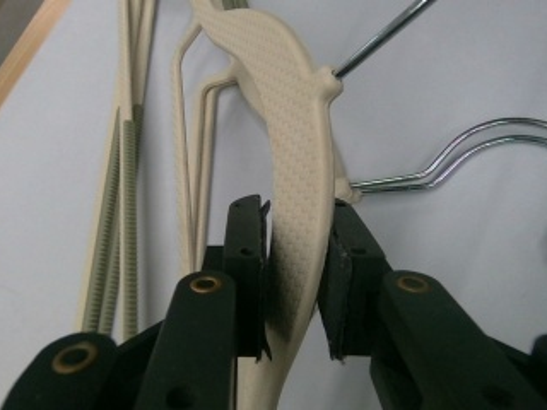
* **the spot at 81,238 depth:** 7.8 inches
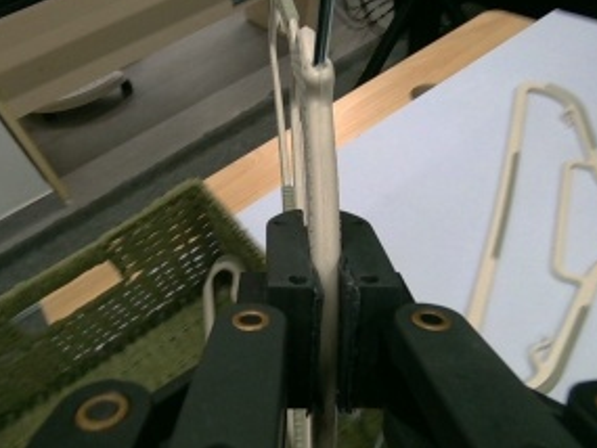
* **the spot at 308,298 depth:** 3.2 inches
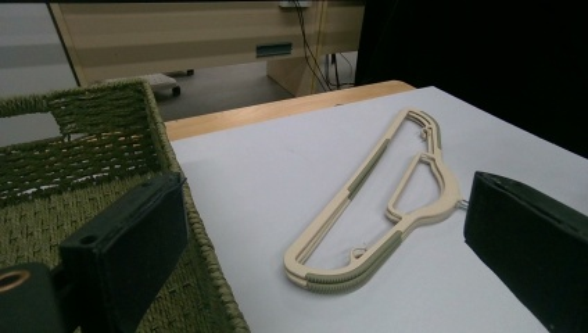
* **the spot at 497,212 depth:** 3.2 inches
